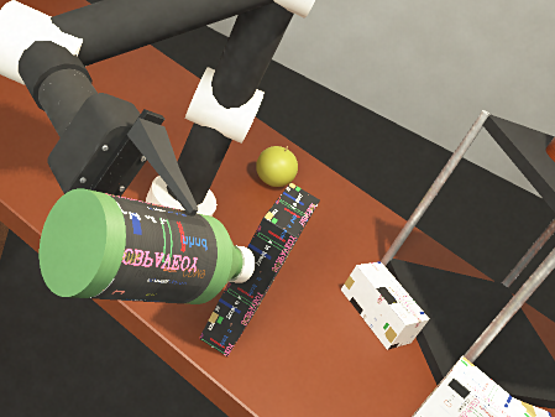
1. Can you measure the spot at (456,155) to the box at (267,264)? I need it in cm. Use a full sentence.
The direct distance between the spot at (456,155) and the box at (267,264) works out to 38.9cm.
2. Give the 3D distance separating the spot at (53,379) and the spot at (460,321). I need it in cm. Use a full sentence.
The distance of the spot at (53,379) from the spot at (460,321) is about 115.4cm.
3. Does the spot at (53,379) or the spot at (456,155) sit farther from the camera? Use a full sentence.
Of the two, the spot at (53,379) and the spot at (456,155), the farther is the spot at (53,379).
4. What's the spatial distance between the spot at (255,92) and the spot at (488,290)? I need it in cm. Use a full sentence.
The distance of the spot at (255,92) from the spot at (488,290) is about 56.0cm.
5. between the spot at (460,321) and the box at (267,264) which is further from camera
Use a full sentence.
Of the spot at (460,321) and the box at (267,264), the one farther from the camera is the spot at (460,321).
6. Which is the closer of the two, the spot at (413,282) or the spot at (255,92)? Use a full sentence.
Comparing the spot at (413,282) with the spot at (255,92), the nearer to the camera is the spot at (255,92).
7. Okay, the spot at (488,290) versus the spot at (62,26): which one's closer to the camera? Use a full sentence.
When the spot at (488,290) and the spot at (62,26) are compared by distance to the camera, the closer is the spot at (62,26).
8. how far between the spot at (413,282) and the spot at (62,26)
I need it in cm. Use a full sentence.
The estimated distance from the spot at (62,26) to the spot at (413,282) is 65.4cm.
